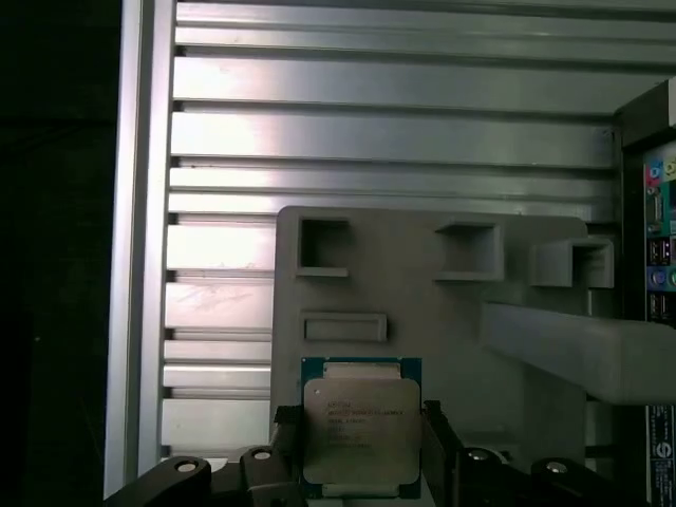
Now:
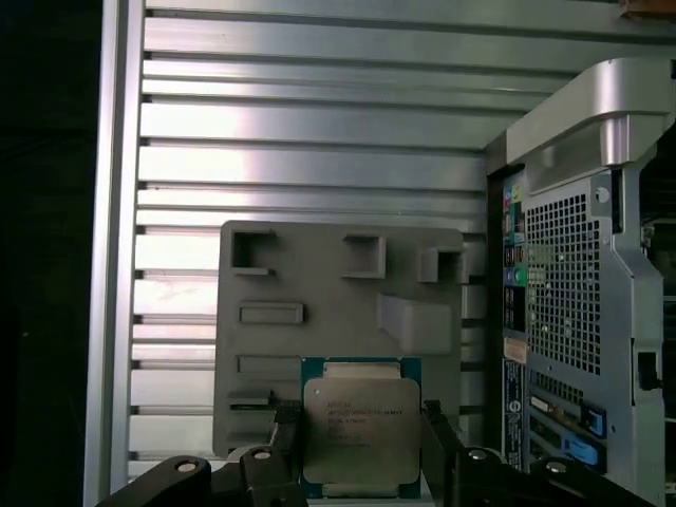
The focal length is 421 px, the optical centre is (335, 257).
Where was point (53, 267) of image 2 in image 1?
[66, 267]
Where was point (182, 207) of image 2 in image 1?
[226, 190]
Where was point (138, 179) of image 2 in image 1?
[170, 154]
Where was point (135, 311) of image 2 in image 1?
[167, 323]
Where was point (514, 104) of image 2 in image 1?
[653, 57]
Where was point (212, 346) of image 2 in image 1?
[267, 370]
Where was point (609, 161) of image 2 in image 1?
out of view
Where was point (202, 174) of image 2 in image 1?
[251, 148]
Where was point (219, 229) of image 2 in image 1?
[274, 218]
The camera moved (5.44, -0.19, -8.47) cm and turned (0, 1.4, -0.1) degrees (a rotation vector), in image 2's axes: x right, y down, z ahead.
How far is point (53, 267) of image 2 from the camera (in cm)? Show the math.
In image 1: (66, 267)
Lens distortion: small
With the camera's turn undone = (66, 267) rotated by (0, -1.4, 0.1) degrees = (51, 267)
Disparity in x = 51 − 53 = -2 px, too small to triangulate
Depth ≈ 118.4 cm
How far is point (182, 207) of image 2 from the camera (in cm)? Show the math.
In image 1: (226, 190)
Lens distortion: small
With the camera's turn undone = (226, 190) rotated by (0, -1.4, 0.1) degrees = (215, 189)
Disparity in x = 215 − 182 = 33 px
Pixels from centre = 215 − 335 = -120 px
Depth = (focal length × move right − pixels from centre × move ahead) ÷ disparity = (421 × 5.44 − (-120) × (-8.47)) ÷ 33 = (2290.24 − 1016.4) ÷ 33 = 1273.84 ÷ 33 = 38.6 cm
